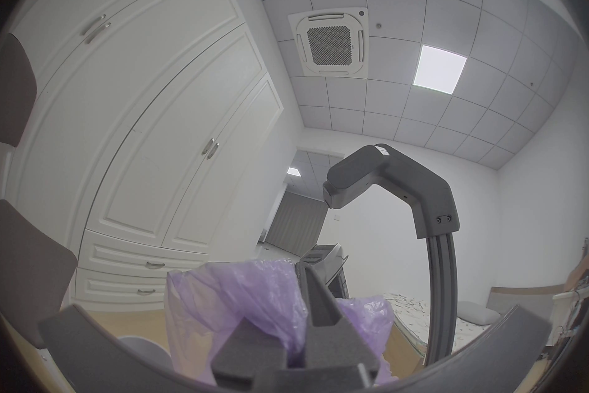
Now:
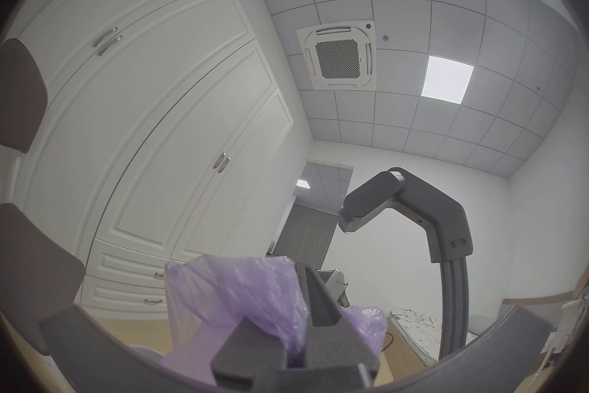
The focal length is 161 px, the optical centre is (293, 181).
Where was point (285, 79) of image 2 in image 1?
[275, 65]
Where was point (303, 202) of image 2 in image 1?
[294, 190]
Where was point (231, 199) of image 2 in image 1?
[220, 186]
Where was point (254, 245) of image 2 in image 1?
[245, 233]
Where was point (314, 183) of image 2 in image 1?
[304, 171]
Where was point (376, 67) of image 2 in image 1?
[368, 55]
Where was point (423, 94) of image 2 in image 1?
[414, 83]
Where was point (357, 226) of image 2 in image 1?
[342, 200]
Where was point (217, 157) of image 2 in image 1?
[205, 143]
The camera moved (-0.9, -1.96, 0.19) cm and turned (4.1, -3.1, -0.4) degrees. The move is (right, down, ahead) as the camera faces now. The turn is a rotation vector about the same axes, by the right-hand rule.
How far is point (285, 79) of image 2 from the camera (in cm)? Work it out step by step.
Same point in image 1: (275, 65)
Lens distortion: too large to triangulate
Depth by eye ≈ 204.5 cm
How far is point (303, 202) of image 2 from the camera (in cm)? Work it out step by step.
Same point in image 1: (294, 190)
Lens distortion: small
With the camera's turn undone = (294, 190) rotated by (-4.1, 3.1, 0.4) degrees = (303, 202)
Shift in x = 303 − 303 = 0 px, too small to triangulate
Depth by eye ≈ 631.8 cm
